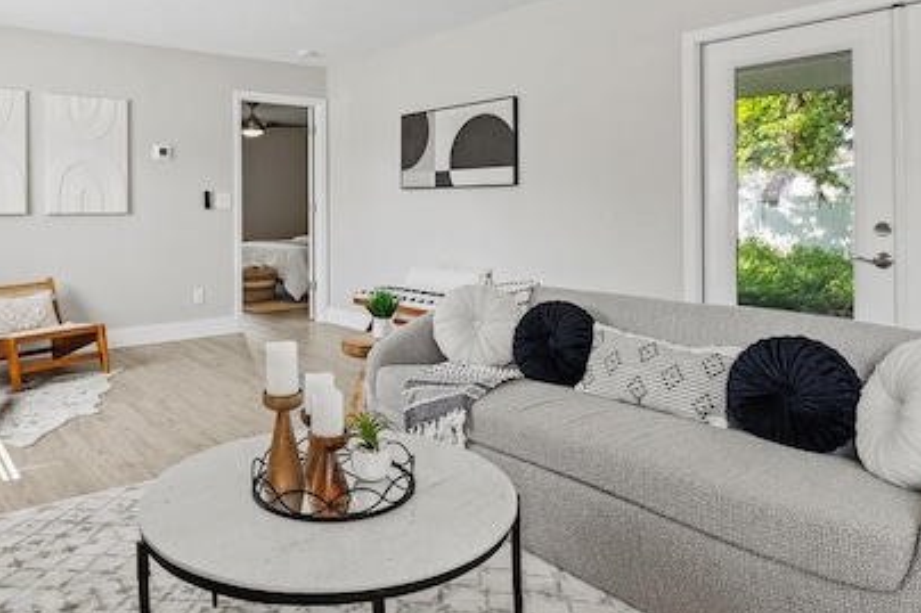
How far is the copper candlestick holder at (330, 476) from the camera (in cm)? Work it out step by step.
Opposite edges: (326, 437), (328, 518)
Real size ~ 19.9 cm
Size in pixels = sqrt((328 - 326)**2 + (518 - 437)**2) = 81 px
Focal length ~ 730 px
Depth = focal length * real size / size in pixels = 730 * 19.9 / 81 = 179.3 cm
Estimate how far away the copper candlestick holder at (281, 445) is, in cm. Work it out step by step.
Opposite edges: (281, 394), (286, 507)
Real size ~ 28.5 cm
Size in pixels = sqrt((286 - 281)**2 + (507 - 394)**2) = 113 px
Depth = focal length * real size / size in pixels = 730 * 28.5 / 113 = 184.1 cm
